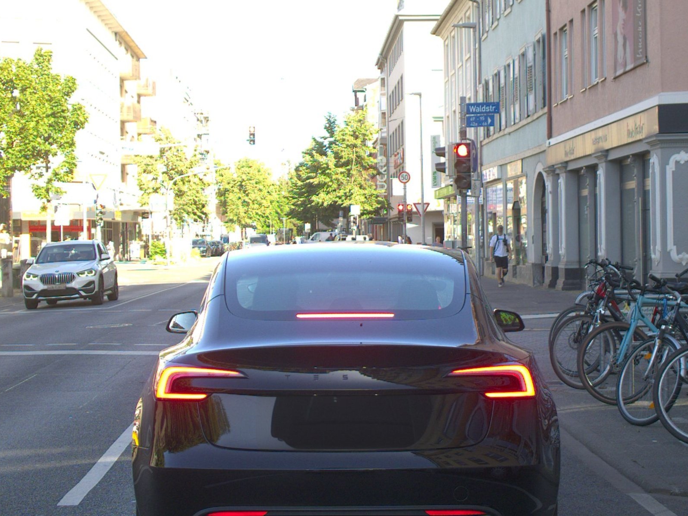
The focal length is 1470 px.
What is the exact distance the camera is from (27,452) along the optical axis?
10.3 metres

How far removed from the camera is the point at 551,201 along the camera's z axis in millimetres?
42887

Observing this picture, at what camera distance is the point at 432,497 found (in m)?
5.71

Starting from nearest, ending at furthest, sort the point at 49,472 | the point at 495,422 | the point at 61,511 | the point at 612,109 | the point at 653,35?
the point at 495,422 < the point at 61,511 < the point at 49,472 < the point at 653,35 < the point at 612,109

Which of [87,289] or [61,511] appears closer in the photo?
[61,511]

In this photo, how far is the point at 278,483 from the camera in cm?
571

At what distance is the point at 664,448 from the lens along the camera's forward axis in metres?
10.2

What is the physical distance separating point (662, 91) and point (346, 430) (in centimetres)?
2359

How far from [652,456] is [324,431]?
15.4 feet

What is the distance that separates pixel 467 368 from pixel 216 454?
104 centimetres

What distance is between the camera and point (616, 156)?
3224cm

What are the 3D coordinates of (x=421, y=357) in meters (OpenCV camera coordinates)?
(0.30, 0.38, 5.75)

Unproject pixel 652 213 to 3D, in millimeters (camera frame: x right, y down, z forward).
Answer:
(6300, -916, 30107)

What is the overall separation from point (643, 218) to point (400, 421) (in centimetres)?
2736

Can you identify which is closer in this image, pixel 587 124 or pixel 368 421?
pixel 368 421

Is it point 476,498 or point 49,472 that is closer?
point 476,498

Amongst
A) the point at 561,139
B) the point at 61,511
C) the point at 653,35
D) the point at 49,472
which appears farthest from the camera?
the point at 561,139

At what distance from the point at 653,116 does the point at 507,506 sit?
2385 cm

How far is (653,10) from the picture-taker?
28.7 meters

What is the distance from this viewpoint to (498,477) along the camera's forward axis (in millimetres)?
5728

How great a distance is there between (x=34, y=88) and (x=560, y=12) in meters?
16.0

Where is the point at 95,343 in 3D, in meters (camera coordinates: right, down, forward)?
(-3.43, 1.17, 20.38)

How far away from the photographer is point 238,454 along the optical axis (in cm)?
580
